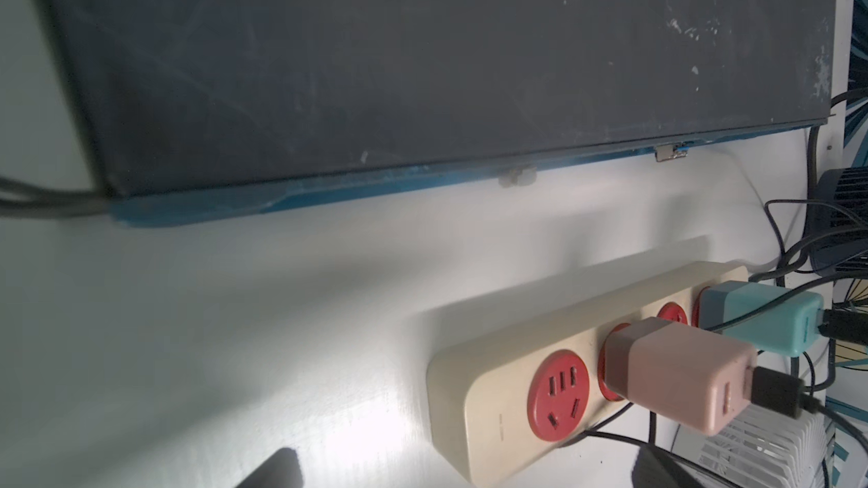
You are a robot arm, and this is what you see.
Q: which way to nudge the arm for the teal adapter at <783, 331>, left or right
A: The answer is right.
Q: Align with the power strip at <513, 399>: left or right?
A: Going by the photo, right.
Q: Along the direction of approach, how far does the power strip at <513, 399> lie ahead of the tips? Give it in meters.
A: I'd say 0.037 m.
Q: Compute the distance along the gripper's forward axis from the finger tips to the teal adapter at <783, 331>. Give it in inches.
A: That'd be 3.4 in.
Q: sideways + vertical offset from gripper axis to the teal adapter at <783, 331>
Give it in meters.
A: The gripper should go 0.169 m to the right and 0.025 m down.
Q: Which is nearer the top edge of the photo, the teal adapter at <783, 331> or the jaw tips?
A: The teal adapter at <783, 331> is nearer the top of the photo than the jaw tips.
